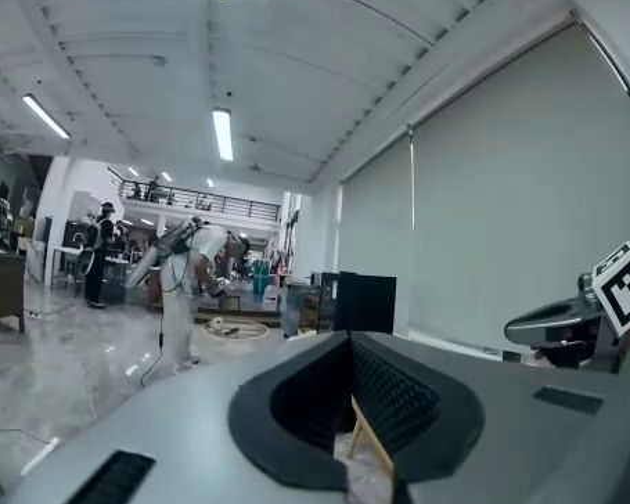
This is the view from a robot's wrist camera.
[request] closer one? the point at (259, 231) / the point at (374, 413)
Format: JSON
[reply] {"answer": "point at (374, 413)"}
[request] Quick one: the point at (391, 317) or the point at (255, 168), which is farther out from the camera? Format: JSON
[reply] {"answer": "point at (255, 168)"}
[request] Give me the range from the camera to the point at (465, 333). I need it in mm. Format: JSON
[reply] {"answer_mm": 1130}
[request] the camera and the point at (500, 78) more than 530 millimeters apart? Format: JSON
[reply] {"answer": true}
[request] How far away from the viewer does the point at (518, 68) sit (mm)? Format: JSON
[reply] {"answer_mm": 699}
